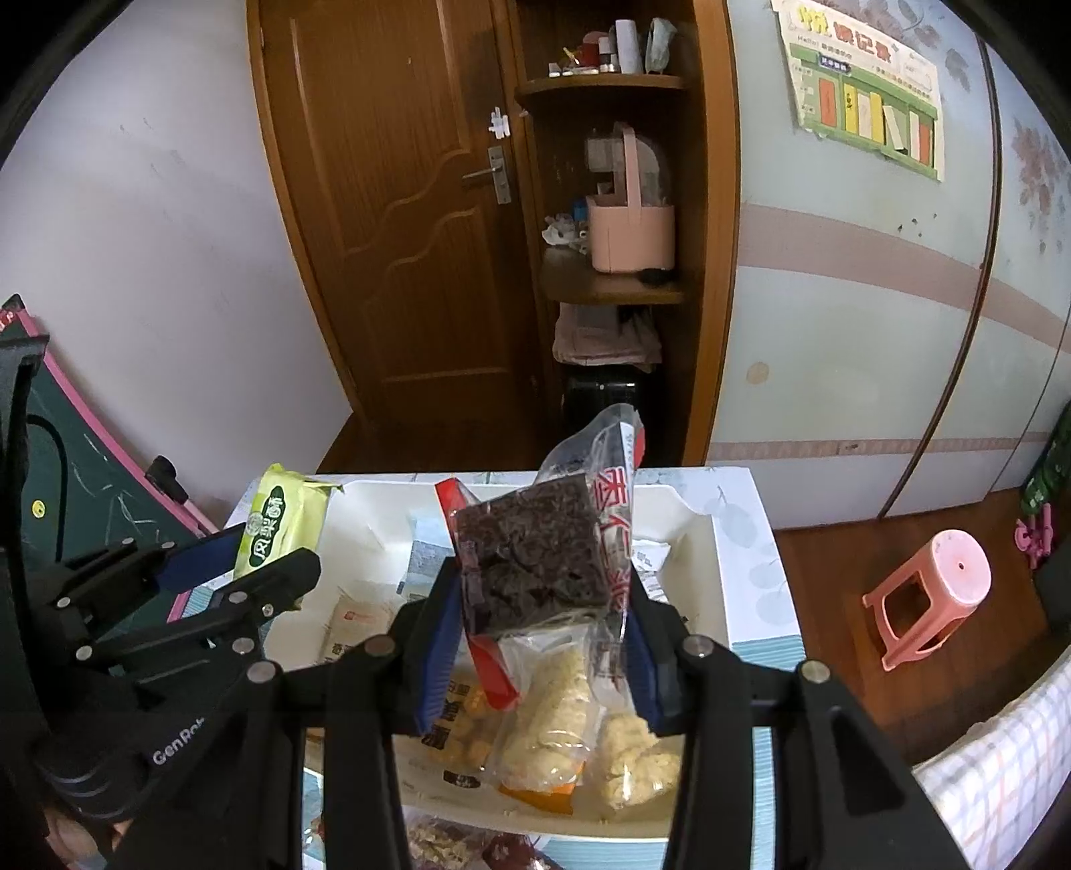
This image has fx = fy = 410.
which direction in depth does the dark brown snack block at pixel (529, 545) travel to get to the pink basket at pixel (630, 237): farther from the camera or closer to it?
Answer: farther
Assess: is the dark brown snack block at pixel (529, 545) too wide for a finger spread of 17mm? True or false?
Answer: True.
Toward the pink basket at pixel (630, 237), does the dark brown snack block at pixel (529, 545) need to move up or down in the image?
Answer: up
